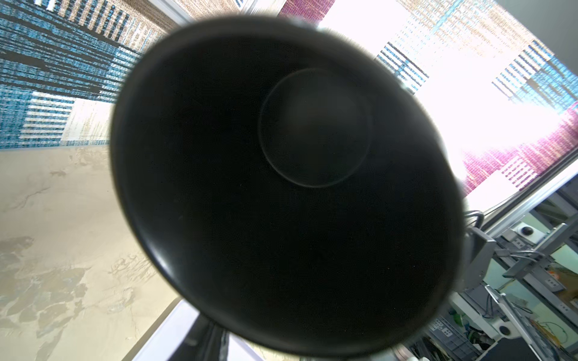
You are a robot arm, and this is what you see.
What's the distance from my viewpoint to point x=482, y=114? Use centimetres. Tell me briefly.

About 59.7 centimetres from the camera.

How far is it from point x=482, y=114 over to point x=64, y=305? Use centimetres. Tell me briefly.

~101.4 centimetres

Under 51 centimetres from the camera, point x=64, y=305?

Yes.

